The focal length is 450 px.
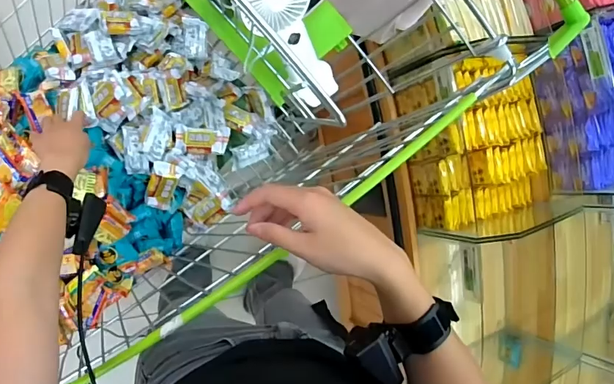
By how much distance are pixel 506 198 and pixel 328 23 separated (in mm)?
474

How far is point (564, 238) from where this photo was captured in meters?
0.762

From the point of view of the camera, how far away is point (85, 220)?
0.443m

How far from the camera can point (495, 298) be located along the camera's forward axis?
3.023ft

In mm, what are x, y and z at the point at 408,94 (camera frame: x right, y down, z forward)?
(187, -171, 787)

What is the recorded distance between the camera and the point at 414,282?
356 mm

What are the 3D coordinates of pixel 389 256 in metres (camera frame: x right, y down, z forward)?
(0.067, 0.051, 0.354)

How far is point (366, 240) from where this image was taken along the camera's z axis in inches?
13.95

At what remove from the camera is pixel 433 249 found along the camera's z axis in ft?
2.793

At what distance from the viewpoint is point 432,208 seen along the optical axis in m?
0.787

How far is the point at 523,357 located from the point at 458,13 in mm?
709

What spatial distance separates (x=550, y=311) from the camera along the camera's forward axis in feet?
2.637

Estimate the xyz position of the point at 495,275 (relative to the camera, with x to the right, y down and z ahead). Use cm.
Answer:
(42.4, 18.1, 92.5)

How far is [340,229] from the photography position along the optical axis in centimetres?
35.6
